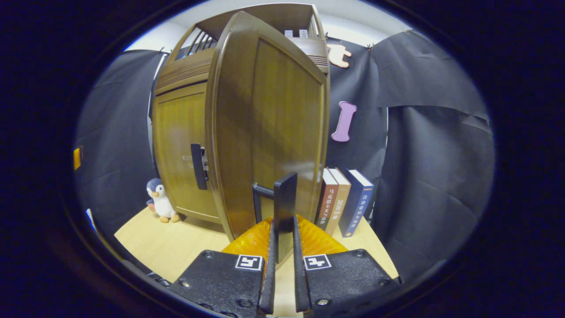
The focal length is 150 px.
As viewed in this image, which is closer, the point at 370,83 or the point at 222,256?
the point at 222,256

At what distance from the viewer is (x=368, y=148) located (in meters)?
0.978

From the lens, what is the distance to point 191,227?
0.497 meters

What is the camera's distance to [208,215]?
1.503 feet

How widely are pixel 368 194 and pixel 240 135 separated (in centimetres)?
47.6

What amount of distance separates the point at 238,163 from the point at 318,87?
29.5cm

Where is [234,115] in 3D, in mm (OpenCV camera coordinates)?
(-45, -49, 117)

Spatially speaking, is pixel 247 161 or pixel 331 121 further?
pixel 331 121

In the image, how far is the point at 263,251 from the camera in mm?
78

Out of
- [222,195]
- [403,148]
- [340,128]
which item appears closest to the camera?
[222,195]

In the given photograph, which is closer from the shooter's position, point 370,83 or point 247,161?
point 247,161

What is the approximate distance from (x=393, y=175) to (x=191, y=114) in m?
1.206

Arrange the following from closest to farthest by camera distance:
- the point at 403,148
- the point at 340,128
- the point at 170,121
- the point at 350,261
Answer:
the point at 350,261
the point at 170,121
the point at 403,148
the point at 340,128

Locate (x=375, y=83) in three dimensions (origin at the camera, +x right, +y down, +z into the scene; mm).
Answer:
(778, -754, 826)

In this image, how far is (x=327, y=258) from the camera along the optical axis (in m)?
0.061

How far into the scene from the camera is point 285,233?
0.118 metres

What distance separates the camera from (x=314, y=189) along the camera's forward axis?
1.293 ft

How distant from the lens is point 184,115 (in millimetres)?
335

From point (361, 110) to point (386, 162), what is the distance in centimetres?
50.1

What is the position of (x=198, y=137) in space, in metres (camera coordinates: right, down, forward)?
(-0.252, -0.083, 0.356)

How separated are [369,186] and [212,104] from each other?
1.637 feet

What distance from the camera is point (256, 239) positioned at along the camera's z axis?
0.093m

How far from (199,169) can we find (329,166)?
893 mm
